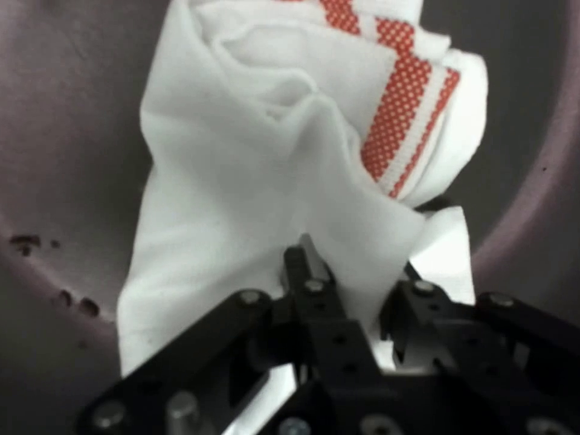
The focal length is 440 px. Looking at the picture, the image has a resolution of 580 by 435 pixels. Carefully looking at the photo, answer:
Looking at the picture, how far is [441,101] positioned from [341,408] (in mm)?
107

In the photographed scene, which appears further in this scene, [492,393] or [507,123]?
[507,123]

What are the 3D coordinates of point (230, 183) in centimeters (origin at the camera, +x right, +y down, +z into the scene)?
(-2.0, -1.1, 14.9)

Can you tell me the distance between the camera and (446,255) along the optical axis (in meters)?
0.17

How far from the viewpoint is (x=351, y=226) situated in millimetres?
135

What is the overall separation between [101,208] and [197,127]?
0.05 meters

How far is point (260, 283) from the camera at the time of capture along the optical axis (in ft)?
0.50

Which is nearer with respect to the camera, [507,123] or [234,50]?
[234,50]

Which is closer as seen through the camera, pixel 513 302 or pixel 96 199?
pixel 513 302

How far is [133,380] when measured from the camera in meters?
0.09

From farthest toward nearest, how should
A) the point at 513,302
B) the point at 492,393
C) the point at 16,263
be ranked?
the point at 16,263, the point at 513,302, the point at 492,393

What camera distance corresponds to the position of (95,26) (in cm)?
14.3

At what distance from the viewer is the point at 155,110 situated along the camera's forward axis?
0.14 meters

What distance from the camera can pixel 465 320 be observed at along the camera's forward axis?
4.41 inches

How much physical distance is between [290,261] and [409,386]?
0.06 metres

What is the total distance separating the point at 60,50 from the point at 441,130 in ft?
0.42

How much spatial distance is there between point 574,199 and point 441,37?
93mm

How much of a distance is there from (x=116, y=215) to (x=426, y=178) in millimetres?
114

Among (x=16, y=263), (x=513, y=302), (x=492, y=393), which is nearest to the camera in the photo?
(x=492, y=393)

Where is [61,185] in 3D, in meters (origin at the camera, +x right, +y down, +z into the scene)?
(-0.082, -0.012, 0.155)

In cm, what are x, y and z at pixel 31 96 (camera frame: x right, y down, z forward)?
(-8.7, -4.1, 14.4)

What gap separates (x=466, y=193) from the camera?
0.19 meters

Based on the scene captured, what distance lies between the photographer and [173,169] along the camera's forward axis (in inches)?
5.81
